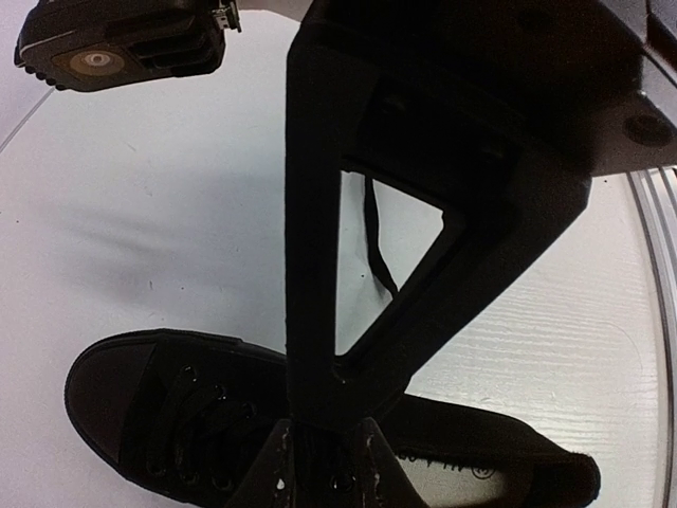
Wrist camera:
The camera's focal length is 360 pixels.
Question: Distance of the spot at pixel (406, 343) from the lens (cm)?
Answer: 7.3 centimeters.

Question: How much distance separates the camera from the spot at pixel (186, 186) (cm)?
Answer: 26.1 centimeters.

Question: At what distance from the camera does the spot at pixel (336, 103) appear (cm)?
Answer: 5.6 centimeters.

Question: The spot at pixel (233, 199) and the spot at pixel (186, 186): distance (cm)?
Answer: 4.3 centimeters.

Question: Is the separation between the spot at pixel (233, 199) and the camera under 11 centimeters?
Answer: No.

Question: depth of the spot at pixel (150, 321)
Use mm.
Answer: 205 millimeters.

